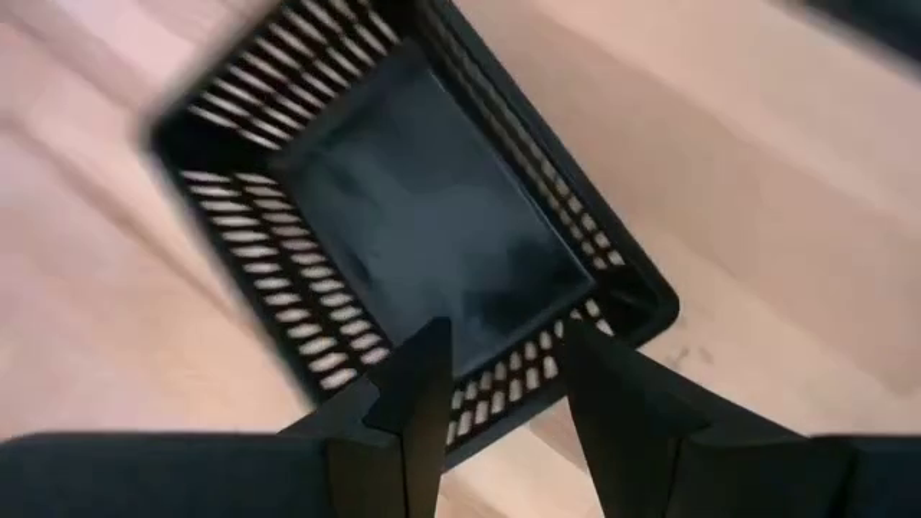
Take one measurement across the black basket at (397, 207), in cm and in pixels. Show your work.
Real size ≈ 15.1 cm
Edges: (251, 28), (541, 409)
Size in the image = sqrt((541 - 251)^2 + (409 - 28)^2) = 479 px
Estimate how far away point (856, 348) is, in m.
0.166
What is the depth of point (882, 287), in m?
0.164
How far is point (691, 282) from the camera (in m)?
0.177
